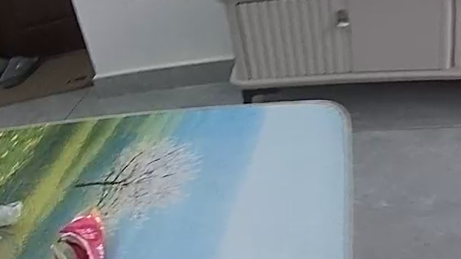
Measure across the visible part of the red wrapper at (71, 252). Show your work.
Real size: about 3.8 cm
Edge pixels: (53, 252), (104, 252)
Size in the image = 104 - 53 = 51 px
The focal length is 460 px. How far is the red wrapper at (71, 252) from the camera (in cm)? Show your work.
Distance from the camera = focal length * real size / size in the image = 460 * 3.8 / 51 = 34.3 cm
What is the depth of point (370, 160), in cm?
112.2
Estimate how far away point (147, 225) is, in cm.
37.0
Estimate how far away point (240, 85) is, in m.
1.30
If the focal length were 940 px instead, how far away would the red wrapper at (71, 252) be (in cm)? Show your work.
Distance from the camera = focal length * real size / size in the image = 940 * 3.8 / 51 = 70.0 cm
